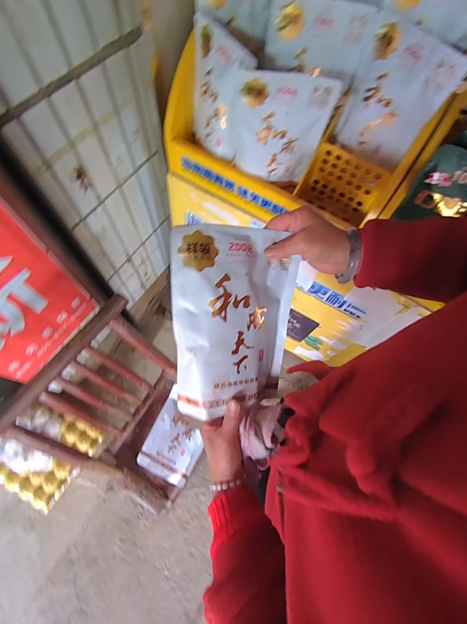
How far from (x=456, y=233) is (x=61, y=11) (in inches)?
27.01

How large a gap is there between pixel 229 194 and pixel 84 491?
1.139m

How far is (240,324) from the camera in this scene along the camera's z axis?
37.3cm

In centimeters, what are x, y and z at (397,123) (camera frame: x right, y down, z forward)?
(29.7, -34.2, 52.5)

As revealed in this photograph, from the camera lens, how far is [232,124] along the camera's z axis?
56.5 cm

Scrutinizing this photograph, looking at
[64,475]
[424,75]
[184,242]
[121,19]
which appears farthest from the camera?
[64,475]

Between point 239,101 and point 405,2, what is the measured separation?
0.964ft

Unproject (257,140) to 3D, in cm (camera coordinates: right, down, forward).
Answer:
(4.7, -33.2, 56.0)

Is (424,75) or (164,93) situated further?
(164,93)

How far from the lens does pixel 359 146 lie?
585 millimetres

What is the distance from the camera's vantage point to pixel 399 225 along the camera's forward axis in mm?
340

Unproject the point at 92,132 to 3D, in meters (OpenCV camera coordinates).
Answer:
(-0.302, -0.385, 0.620)

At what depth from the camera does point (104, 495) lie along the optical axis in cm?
107.1

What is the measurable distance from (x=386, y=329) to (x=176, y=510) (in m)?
0.967

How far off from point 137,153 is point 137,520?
3.960ft

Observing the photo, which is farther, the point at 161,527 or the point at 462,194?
the point at 161,527

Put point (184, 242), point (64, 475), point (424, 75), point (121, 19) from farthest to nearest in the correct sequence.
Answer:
point (64, 475)
point (121, 19)
point (424, 75)
point (184, 242)

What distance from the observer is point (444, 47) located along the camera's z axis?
42.8cm

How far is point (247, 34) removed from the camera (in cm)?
54.9

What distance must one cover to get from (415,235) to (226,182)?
1.481 feet

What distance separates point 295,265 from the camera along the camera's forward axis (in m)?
0.398

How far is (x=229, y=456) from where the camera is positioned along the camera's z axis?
37.2 centimetres

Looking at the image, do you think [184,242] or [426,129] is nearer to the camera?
[184,242]
